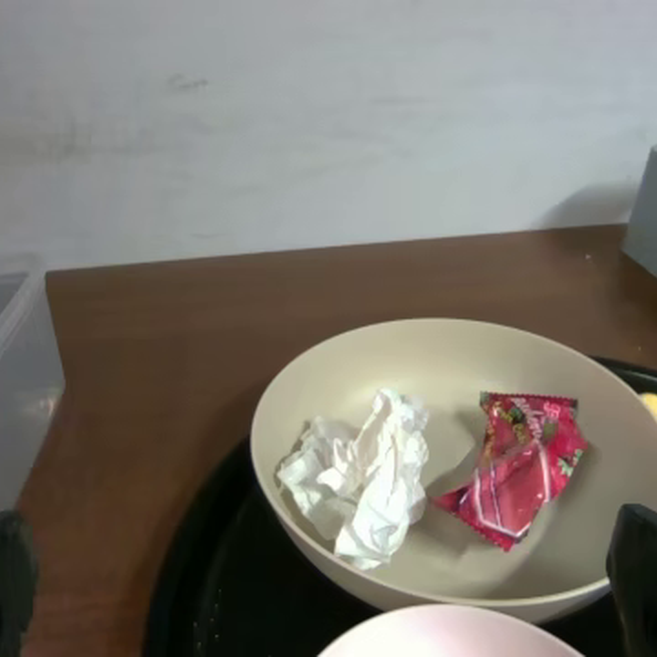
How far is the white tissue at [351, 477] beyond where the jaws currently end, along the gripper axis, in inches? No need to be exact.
6 inches
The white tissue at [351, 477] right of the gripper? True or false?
True
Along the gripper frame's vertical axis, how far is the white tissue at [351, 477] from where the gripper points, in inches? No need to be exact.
5 inches down
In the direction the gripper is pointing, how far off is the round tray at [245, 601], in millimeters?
116 millimeters
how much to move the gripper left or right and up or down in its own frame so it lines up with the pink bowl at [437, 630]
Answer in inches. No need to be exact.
2 inches right, 5 inches down
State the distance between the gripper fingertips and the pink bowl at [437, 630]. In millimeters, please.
150 millimeters
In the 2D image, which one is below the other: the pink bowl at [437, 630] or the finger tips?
The pink bowl at [437, 630]
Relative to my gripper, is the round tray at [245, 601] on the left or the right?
Left
